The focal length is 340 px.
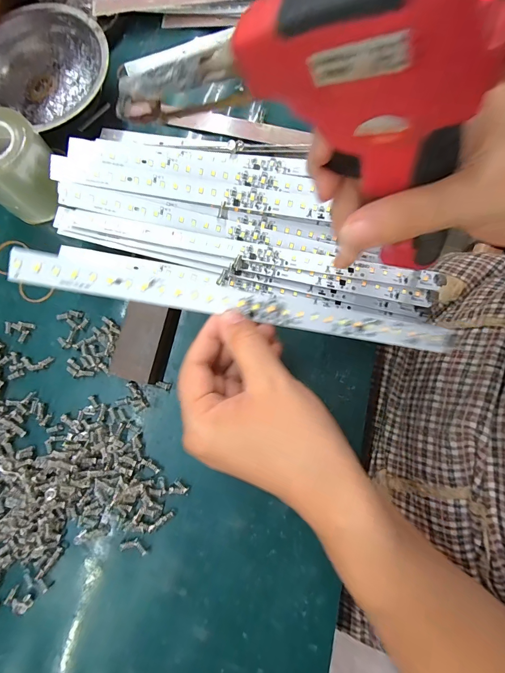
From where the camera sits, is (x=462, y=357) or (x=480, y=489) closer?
(x=480, y=489)

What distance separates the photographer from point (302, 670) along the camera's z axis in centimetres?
23.8

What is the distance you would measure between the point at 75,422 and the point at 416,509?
28.8 centimetres

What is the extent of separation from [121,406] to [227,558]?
13.3 cm

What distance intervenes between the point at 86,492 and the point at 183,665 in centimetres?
13.2

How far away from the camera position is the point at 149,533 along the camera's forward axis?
0.806 ft

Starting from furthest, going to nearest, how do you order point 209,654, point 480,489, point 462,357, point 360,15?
point 462,357
point 480,489
point 209,654
point 360,15

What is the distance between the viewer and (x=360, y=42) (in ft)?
0.356

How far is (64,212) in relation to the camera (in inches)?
10.13

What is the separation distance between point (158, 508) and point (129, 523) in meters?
0.023

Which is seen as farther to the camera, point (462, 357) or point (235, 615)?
point (462, 357)

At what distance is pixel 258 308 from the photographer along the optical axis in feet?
0.722

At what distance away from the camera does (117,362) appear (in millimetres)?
253

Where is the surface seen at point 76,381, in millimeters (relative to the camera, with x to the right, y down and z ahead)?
(-140, 35, 266)

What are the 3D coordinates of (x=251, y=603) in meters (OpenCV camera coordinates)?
(-0.002, 0.183, 0.243)

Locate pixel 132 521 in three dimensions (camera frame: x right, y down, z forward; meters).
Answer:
(-0.087, 0.132, 0.246)

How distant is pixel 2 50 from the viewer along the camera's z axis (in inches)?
11.48

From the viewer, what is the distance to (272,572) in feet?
0.809

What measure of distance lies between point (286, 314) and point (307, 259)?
6.4 centimetres

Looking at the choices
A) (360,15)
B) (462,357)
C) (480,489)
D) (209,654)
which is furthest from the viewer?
(462,357)

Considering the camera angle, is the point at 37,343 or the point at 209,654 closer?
the point at 209,654

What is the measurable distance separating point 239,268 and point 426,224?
14.0 cm

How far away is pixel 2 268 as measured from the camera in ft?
0.933
